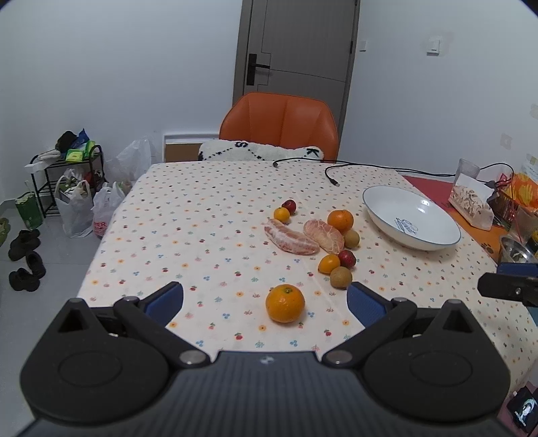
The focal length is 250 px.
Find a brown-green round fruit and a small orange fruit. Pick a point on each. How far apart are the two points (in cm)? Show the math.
Brown-green round fruit: pixel (340, 276), depth ≈ 27.9 cm
Small orange fruit: pixel (284, 301), depth ≈ 22.8 cm
Gap across the image ≈ 7.0 cm
Depth gap = 27.9 - 22.8 = 5.1 cm
Total distance = √(gap across the image² + depth gap²) = √(7.0² + 5.1²) = 8.7 cm
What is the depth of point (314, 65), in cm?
155.1
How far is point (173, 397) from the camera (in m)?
0.041
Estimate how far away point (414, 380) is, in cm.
4.3
